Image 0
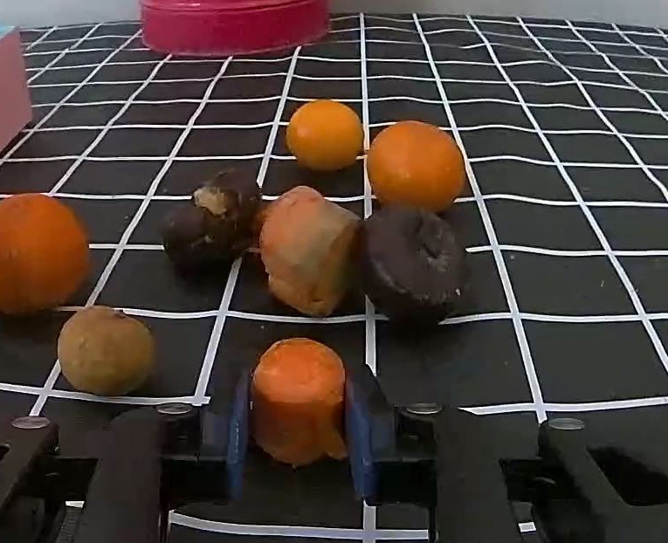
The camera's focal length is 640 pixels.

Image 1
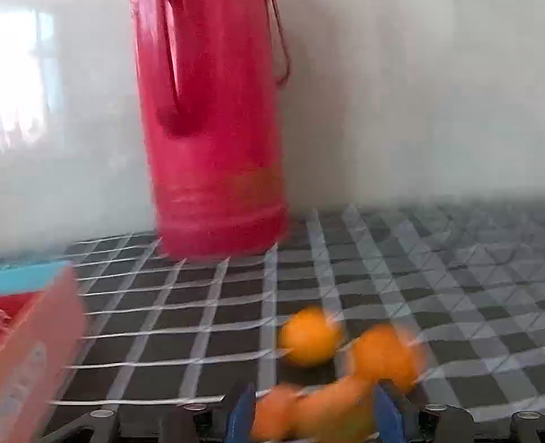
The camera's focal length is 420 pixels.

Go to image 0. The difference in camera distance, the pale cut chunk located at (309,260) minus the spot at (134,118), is -15 cm.
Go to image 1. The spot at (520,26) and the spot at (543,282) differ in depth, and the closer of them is the spot at (543,282).
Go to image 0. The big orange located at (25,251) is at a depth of 18 cm.
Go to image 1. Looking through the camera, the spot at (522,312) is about 26 cm away.
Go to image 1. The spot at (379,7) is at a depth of 48 cm.
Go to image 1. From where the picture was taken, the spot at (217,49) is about 36 cm away.
